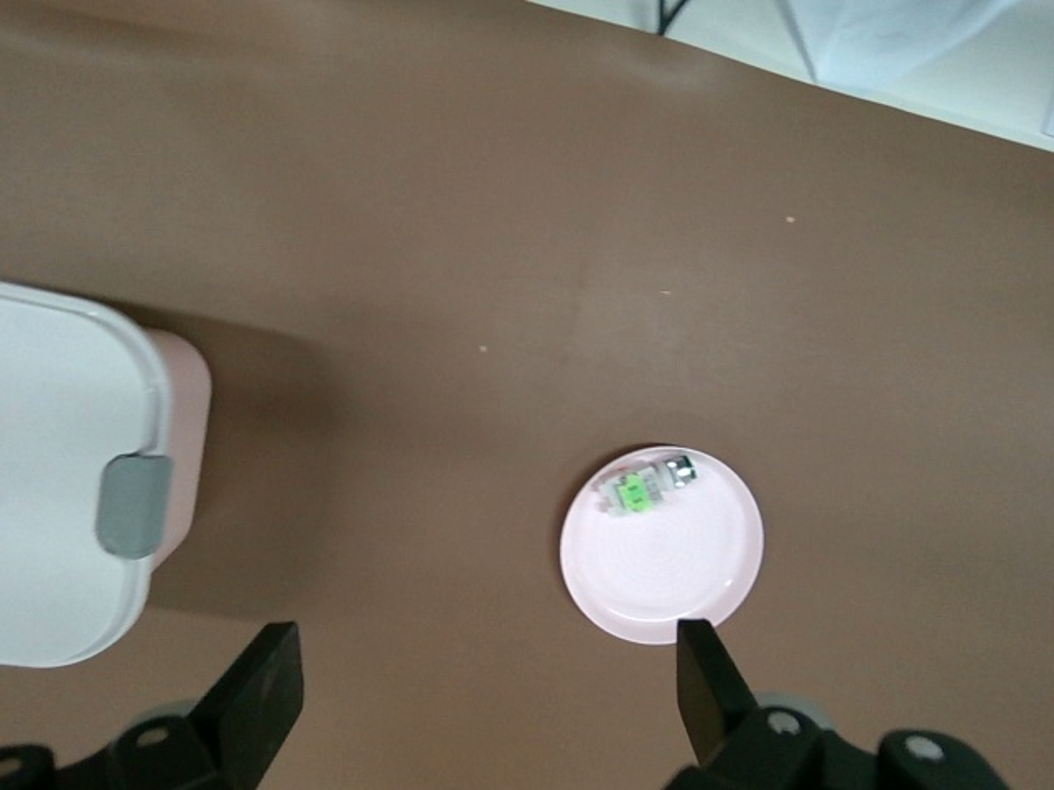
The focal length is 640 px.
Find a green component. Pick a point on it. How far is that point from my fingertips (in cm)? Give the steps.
Where the fingertips would meet: at (488, 629), depth ≈ 16.4 cm
Green component: at (631, 489), depth ≈ 54.9 cm
Forward = object depth - fingertip depth = 54.9 - 16.4 = 38.5 cm
Right of the fingertips ≈ 9.8 cm
Down from the fingertips ≈ 2.0 cm
Distance = √(forward² + right² + down²) = √(38.5² + 9.8² + 2.0²) = 39.8 cm
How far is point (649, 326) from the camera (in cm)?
56.4
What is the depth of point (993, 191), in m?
0.574
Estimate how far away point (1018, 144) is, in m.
0.571
